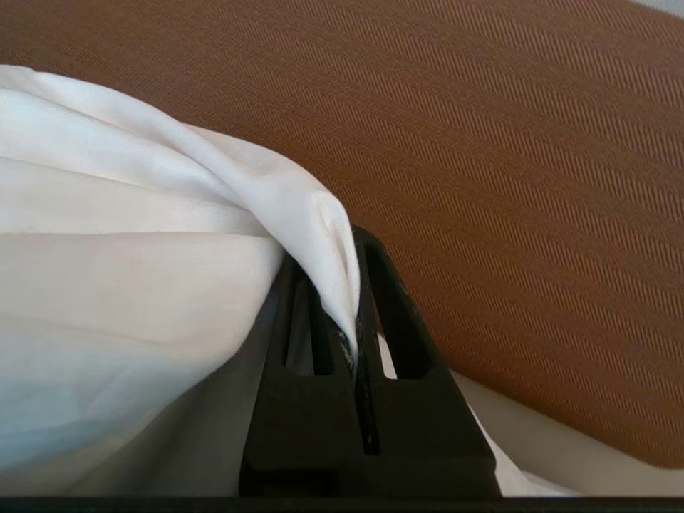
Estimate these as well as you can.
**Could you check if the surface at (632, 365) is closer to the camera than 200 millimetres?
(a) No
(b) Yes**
a

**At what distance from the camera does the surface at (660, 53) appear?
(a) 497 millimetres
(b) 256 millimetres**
b

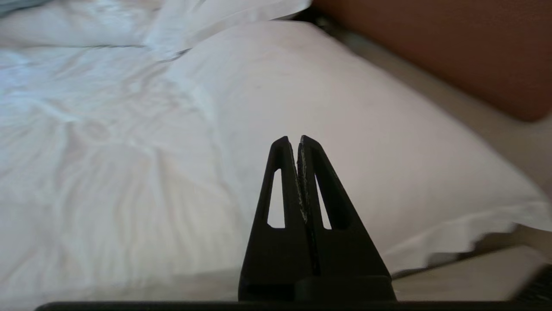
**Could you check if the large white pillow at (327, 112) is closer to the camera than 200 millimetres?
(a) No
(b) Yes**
a

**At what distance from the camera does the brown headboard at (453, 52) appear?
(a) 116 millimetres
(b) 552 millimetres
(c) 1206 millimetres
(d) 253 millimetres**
b

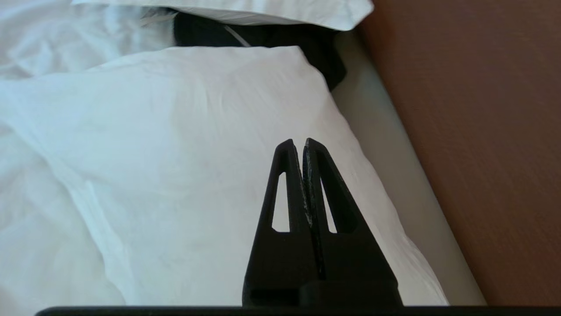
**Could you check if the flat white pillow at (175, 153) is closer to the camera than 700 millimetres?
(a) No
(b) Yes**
b

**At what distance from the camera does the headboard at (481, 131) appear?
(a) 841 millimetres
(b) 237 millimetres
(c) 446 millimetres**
c

